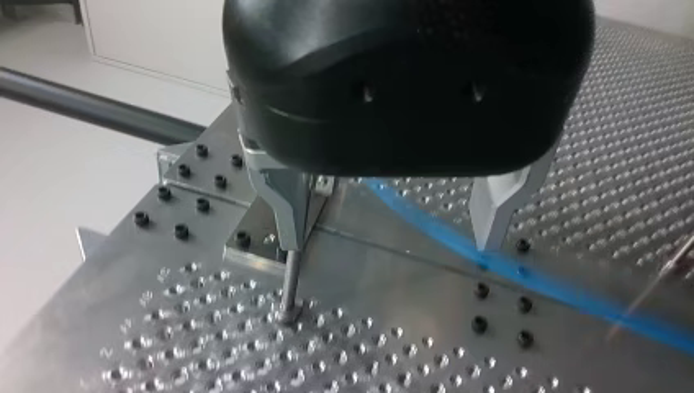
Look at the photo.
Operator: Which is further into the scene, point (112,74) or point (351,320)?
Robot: point (112,74)
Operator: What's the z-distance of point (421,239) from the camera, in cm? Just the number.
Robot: 38.5
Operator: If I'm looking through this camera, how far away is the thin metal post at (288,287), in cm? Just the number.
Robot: 29.3
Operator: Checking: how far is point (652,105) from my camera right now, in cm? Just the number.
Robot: 64.2
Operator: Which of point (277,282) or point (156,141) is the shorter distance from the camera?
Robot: point (277,282)
